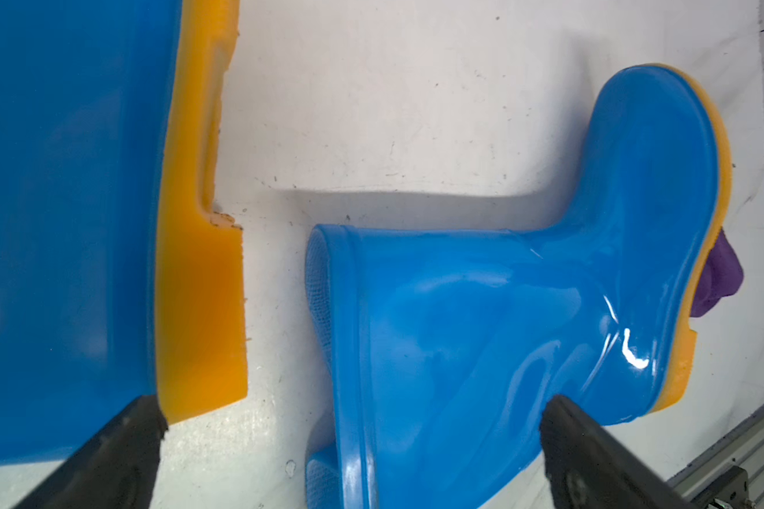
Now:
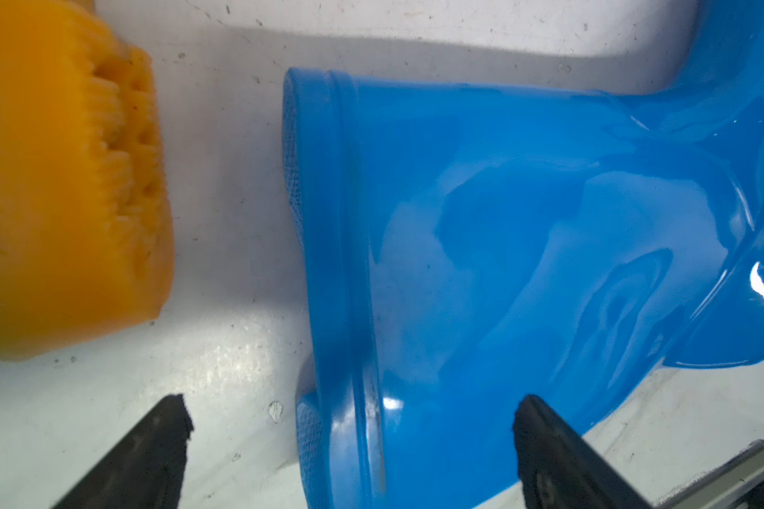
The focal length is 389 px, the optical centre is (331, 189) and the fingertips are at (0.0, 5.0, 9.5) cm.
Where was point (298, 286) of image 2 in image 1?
[311, 369]
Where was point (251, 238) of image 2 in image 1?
[281, 334]
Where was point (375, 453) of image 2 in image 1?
[373, 490]
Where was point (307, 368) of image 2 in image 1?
[315, 432]
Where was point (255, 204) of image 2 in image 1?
[285, 309]
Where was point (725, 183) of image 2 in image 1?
[595, 291]
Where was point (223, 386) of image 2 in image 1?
[255, 449]
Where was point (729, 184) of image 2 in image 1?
[598, 291]
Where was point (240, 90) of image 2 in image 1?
[279, 231]
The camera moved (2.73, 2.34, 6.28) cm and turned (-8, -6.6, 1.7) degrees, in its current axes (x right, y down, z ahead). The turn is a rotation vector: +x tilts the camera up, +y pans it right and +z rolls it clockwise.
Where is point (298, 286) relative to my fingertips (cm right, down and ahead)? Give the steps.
In image 1: (311, 369)
Lens distortion: small
Corrected for the turn = (311, 369) rotated by (8, 6.6, -1.7) degrees = (360, 307)
Parallax in x = 360 − 298 = 62 px
Pixels from centre = 360 − 331 = 29 px
Depth = (focal length × move right − pixels from centre × move ahead) / parallax = (389 × 2.73 − 29 × 6.28) / 62 = (1061.97 − 182.12) / 62 = 879.85 / 62 = 14.2 cm
Right of the camera ≈ -1.2 cm
Down from the camera ≈ 3.3 cm
Offset = (right, down, depth) − fingertips = (-1.2, 3.3, 14.2) − (0.0, 5.0, 9.5) = (-1.2, -1.7, 4.7) cm
Between the fingers? no
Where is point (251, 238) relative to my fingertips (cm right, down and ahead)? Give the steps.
In image 1: (281, 334)
Lens distortion: small
Corrected for the turn = (281, 334) rotated by (8, 6.6, -1.7) degrees = (331, 275)
Parallax in x = 331 − 251 = 80 px
Pixels from centre = 331 − 331 = 0 px
Depth = (focal length × move right − pixels from centre × move ahead) / parallax = (389 × 2.73 − 0 × 6.28) / 80 = (1061.97 − 0) / 80 = 1061.97 / 80 = 13.3 cm
Right of the camera = (x − centre x) × depth / focal length = (251 − 331) × 13.3 / 389 = -2.7 cm
Down from the camera = (y − centre y) × depth / focal length = (238 − 189) × 13.3 / 389 = 1.7 cm
Offset = (right, down, depth) − fingertips = (-2.7, 1.7, 13.3) − (0.0, 5.0, 9.5) = (-2.7, -3.3, 3.8) cm
Between the fingers? no
